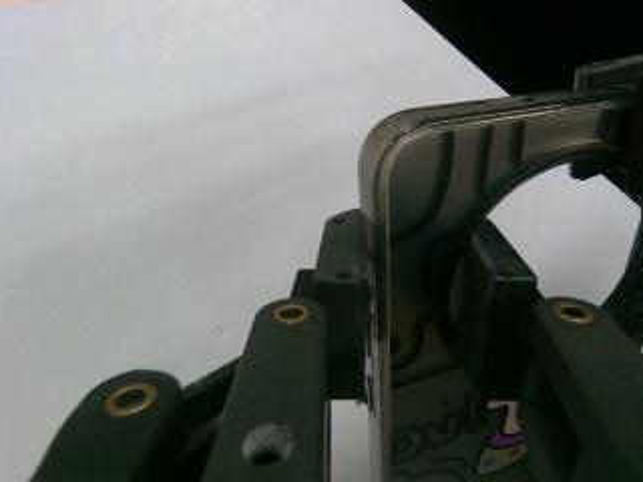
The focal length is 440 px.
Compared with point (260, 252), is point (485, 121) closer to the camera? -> Yes
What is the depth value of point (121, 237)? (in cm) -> About 22.8 centimeters
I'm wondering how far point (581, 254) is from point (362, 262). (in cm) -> About 32.8 centimeters
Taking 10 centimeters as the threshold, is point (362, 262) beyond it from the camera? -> No
